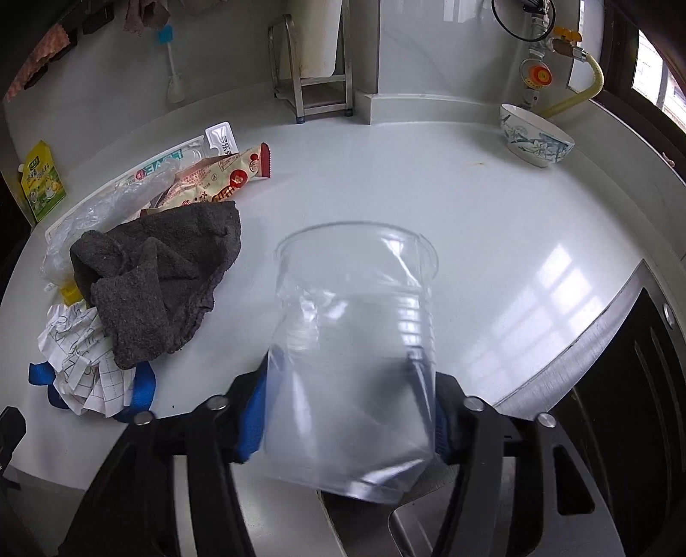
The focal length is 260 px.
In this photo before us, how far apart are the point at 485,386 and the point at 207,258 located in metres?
0.172

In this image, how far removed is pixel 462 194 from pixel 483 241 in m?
0.059

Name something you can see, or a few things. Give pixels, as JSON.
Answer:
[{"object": "clear plastic cup", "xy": [353, 342]}]

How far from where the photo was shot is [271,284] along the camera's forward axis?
15.1 centimetres

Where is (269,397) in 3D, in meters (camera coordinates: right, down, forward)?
(-0.028, 0.040, 0.091)

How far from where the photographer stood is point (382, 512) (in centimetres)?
8.4

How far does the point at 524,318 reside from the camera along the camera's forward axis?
13.5 cm

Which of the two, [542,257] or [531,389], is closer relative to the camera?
[531,389]

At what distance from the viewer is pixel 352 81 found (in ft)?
0.909

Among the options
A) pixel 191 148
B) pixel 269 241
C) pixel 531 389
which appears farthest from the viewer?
pixel 191 148

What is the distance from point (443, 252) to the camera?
0.540 ft

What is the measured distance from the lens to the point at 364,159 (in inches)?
9.16

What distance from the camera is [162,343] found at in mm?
89

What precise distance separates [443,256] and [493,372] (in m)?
0.080

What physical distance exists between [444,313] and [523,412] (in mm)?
73

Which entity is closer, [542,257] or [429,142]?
[542,257]

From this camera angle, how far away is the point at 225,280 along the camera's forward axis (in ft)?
0.503

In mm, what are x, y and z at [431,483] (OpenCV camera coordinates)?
(39, 85, 90)
